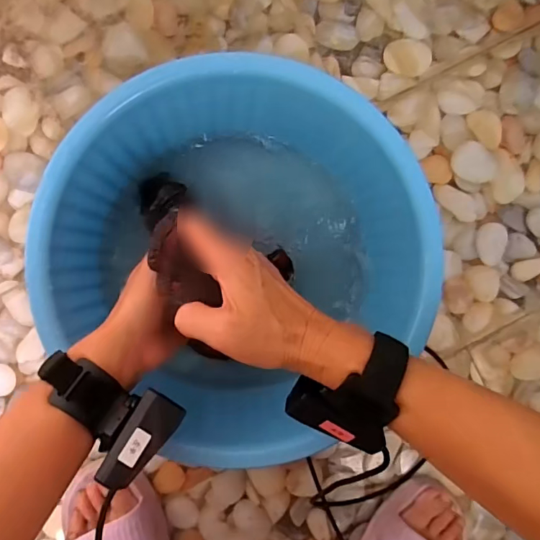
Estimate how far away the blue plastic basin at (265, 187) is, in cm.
43.7
